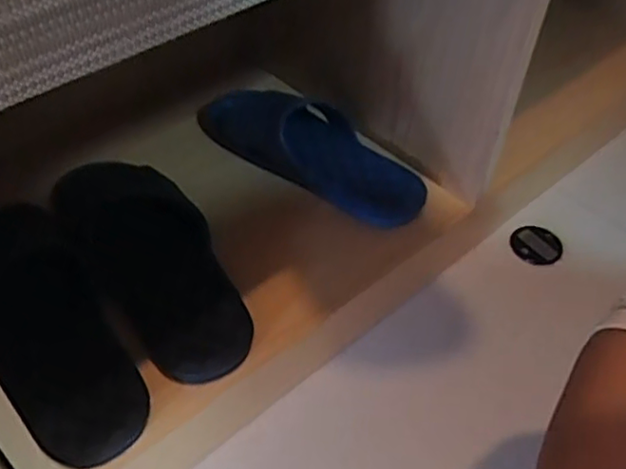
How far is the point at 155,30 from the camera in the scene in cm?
27.1

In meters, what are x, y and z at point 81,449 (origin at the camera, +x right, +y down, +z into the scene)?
(-0.174, 0.162, 0.477)

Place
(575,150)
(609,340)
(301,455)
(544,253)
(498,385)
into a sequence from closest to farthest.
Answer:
(609,340) → (301,455) → (498,385) → (544,253) → (575,150)

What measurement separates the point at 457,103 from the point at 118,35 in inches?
19.12

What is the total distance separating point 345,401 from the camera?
0.619 meters

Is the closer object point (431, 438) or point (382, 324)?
point (431, 438)

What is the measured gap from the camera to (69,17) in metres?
0.241

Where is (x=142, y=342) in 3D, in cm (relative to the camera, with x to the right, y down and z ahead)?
(-14.4, 9.1, 53.5)

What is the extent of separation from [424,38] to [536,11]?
0.115m

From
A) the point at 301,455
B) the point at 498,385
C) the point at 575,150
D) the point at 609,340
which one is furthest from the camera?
the point at 575,150

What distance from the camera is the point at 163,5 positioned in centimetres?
26.6

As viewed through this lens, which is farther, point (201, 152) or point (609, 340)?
point (201, 152)

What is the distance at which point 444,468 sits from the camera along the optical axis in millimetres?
582

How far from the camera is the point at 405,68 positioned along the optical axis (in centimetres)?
72.1

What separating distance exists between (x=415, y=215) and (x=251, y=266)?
18.5 cm

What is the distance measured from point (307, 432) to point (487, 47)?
0.407 m

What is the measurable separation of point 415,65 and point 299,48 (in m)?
0.131

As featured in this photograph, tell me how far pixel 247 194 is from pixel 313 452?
261 millimetres

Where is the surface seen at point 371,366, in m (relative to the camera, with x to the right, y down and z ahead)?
(0.060, 0.134, 0.650)

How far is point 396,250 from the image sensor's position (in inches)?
25.76

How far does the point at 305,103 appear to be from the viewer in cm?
70.2

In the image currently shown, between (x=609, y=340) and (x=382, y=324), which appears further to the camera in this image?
(x=382, y=324)

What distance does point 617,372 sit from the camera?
0.290m
